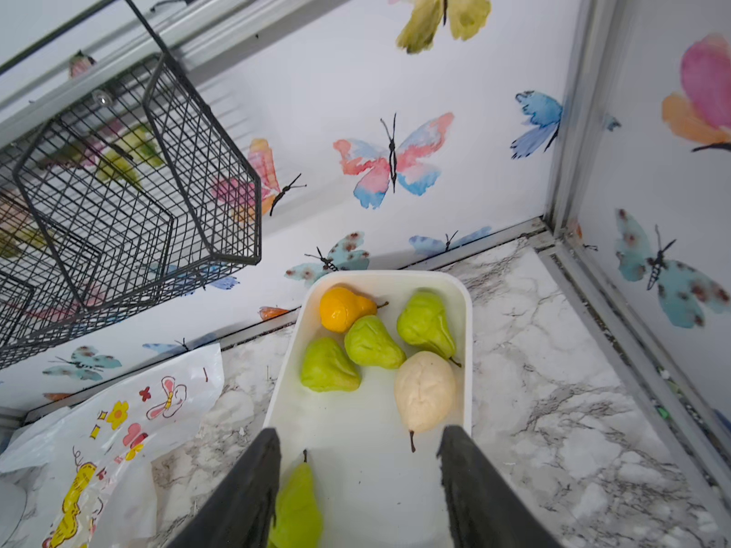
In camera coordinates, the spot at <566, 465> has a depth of 34 centimeters.
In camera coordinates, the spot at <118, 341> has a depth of 56 centimeters.
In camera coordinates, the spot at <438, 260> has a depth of 53 centimeters.
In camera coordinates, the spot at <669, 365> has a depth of 37 centimeters.
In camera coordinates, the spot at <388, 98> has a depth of 33 centimeters.
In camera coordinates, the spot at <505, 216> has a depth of 50 centimeters.
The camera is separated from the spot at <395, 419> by 41 centimeters.
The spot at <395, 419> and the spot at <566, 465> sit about 19 centimeters from each other.
